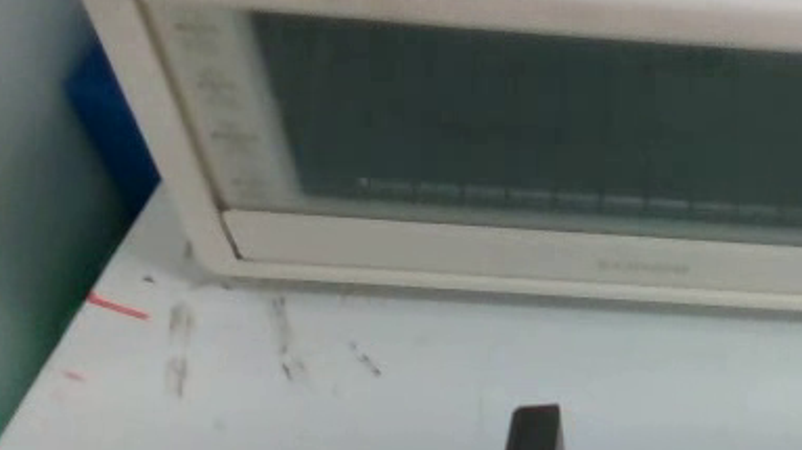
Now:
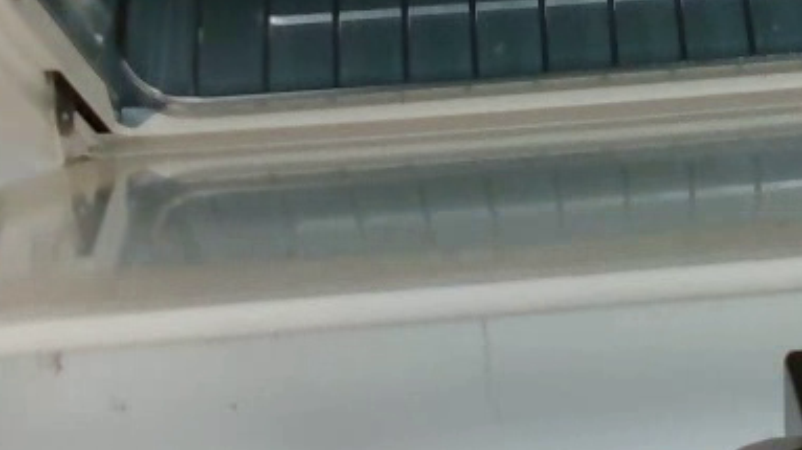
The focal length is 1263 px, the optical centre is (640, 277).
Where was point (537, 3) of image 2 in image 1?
[553, 191]
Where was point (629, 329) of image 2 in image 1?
[584, 423]
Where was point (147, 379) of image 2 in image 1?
[242, 411]
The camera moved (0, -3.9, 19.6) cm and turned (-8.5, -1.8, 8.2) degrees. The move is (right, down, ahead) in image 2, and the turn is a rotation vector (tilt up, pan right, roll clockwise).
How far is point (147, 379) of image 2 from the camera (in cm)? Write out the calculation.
Same point in image 1: (242, 411)
Lens distortion: small
Without the rotation = (242, 411) rotated by (8.5, 1.8, -8.2) degrees = (297, 275)
Shift in x = 297 - 147 = 150 px
Pixels from centre = 297 - 640 = -343 px
Depth = (focal length × move right - pixels from centre × move ahead) / shift = (1263 × 0 - (-343) × 19.6) / 150 = (0 - (-6722.8)) / 150 = 6722.8 / 150 = 44.8 cm
